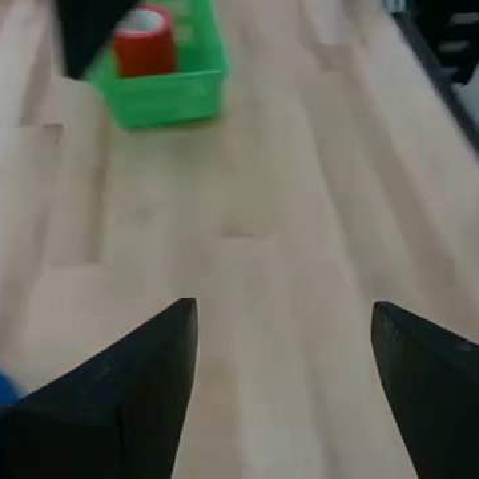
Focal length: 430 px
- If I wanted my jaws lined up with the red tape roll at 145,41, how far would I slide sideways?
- Probably 10.2 centimeters left.
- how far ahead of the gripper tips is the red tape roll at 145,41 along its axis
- 32.8 centimeters more.
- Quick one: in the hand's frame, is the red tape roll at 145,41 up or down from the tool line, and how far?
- Shift 9.5 centimeters up.
